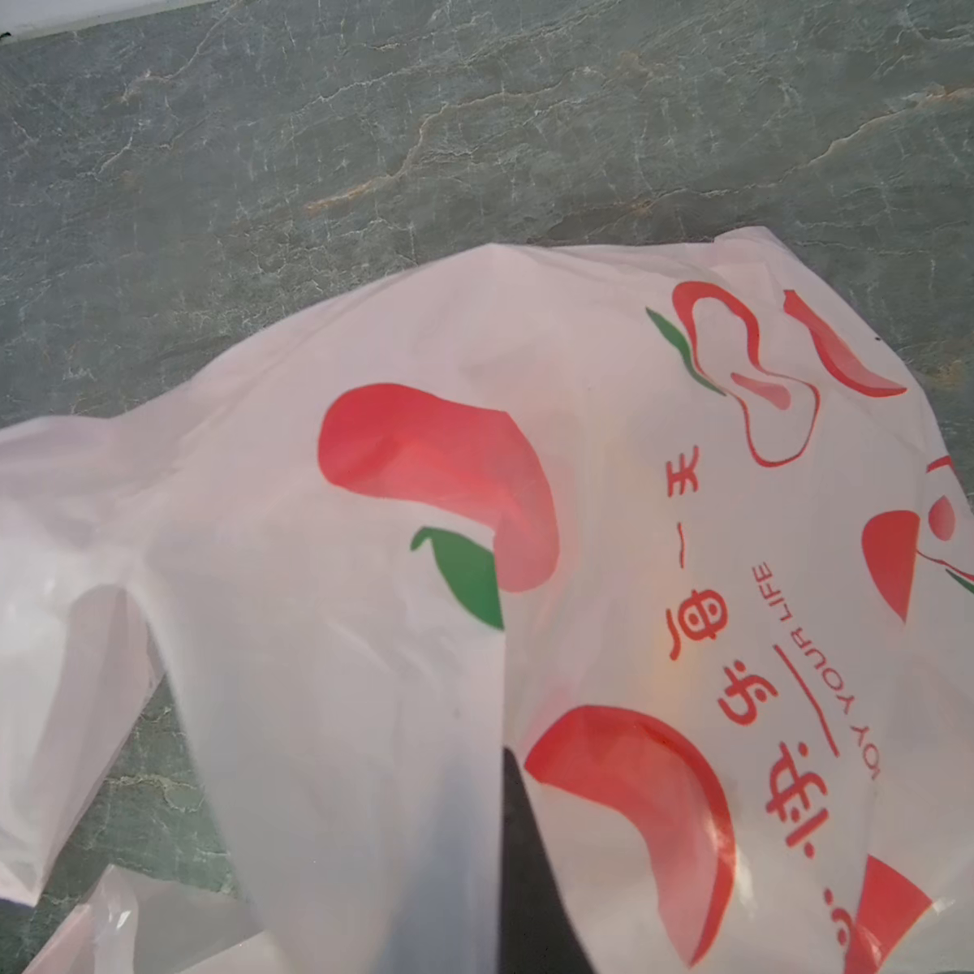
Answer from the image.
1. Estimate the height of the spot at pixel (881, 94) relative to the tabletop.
~0.0 centimetres
